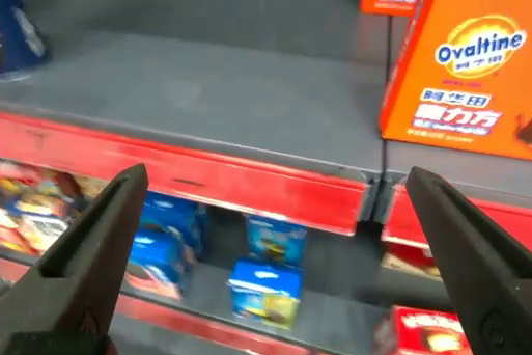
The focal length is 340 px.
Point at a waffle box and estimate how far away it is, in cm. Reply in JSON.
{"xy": [264, 283], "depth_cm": 47.4}
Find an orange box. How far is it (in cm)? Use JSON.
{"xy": [486, 94], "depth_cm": 20.5}
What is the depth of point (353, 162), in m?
0.237
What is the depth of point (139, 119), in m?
0.267
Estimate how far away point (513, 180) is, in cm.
22.2
